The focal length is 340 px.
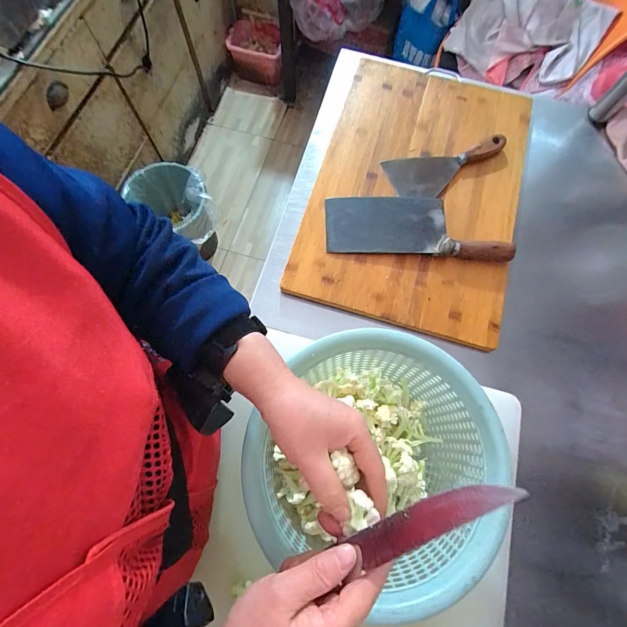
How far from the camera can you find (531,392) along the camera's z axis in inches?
19.64

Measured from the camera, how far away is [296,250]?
52.8 cm

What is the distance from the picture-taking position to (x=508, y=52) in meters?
0.857

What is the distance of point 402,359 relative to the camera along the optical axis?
1.365 feet

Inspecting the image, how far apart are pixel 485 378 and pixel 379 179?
365mm

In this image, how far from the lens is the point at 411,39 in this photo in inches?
43.15

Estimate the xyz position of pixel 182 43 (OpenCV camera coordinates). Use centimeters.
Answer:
(-46.8, -96.9, 121.3)

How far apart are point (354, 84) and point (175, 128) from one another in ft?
3.277

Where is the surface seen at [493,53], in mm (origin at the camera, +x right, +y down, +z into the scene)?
(466, -674, 877)

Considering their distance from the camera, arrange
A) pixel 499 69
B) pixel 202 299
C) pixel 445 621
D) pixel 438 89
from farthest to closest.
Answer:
1. pixel 499 69
2. pixel 438 89
3. pixel 445 621
4. pixel 202 299

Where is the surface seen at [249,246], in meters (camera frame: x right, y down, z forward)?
(-0.270, -0.279, 1.420)

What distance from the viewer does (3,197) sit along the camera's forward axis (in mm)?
164

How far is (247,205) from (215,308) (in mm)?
1217

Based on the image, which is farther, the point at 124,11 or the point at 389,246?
the point at 124,11

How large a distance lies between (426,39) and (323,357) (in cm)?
121.7

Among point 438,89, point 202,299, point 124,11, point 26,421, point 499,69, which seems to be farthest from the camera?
point 124,11

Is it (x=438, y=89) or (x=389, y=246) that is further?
(x=438, y=89)

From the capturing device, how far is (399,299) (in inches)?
20.23

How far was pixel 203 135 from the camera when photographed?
1.529 m

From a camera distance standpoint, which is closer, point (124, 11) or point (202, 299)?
point (202, 299)

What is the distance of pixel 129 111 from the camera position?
1076 mm

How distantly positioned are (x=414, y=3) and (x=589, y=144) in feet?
2.365

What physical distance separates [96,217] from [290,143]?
144.9cm
